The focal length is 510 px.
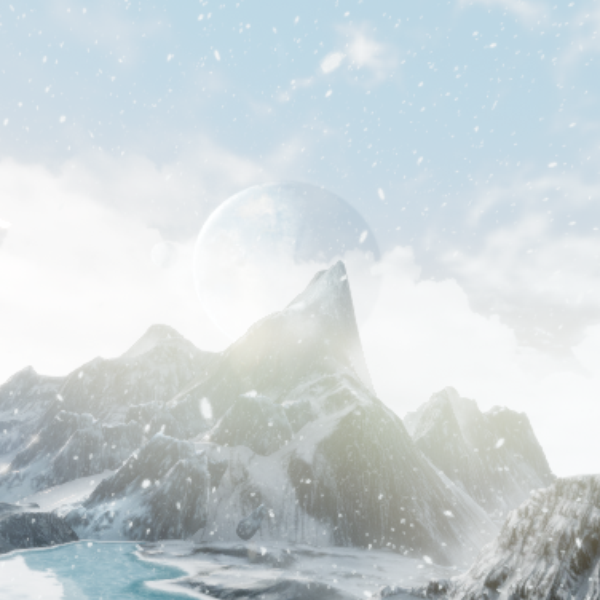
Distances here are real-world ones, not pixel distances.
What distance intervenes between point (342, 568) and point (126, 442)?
1073 inches

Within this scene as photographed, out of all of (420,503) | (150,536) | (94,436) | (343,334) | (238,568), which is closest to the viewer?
(238,568)

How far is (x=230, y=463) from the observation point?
34864mm

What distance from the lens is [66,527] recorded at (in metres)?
23.9

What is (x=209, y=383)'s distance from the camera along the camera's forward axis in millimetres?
55913

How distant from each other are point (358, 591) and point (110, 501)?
55.9 ft

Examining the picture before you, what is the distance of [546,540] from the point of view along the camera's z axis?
41.1 feet

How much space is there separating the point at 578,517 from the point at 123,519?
75.7 ft

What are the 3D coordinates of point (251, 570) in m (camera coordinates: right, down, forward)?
(-1.82, 10.36, 18.40)

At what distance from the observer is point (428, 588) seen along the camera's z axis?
13.1 metres

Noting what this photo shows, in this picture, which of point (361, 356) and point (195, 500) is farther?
point (361, 356)

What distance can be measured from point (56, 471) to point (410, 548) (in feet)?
87.0

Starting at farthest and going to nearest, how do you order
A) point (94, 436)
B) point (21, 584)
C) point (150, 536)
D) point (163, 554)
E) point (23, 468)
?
point (94, 436), point (23, 468), point (150, 536), point (163, 554), point (21, 584)

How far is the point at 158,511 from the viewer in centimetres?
2785

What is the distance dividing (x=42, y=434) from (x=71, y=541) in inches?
825

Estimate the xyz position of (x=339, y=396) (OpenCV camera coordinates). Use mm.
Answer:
(3604, 9181, 45419)

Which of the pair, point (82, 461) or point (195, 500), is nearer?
point (195, 500)

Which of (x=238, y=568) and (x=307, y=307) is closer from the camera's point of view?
(x=238, y=568)

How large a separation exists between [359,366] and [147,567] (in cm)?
4611

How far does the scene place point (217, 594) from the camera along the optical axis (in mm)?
15195

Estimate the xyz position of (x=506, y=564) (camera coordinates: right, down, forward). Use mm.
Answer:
(5518, 7142, 12756)

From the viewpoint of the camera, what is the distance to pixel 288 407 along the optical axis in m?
41.7

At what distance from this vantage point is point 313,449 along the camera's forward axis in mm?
36687
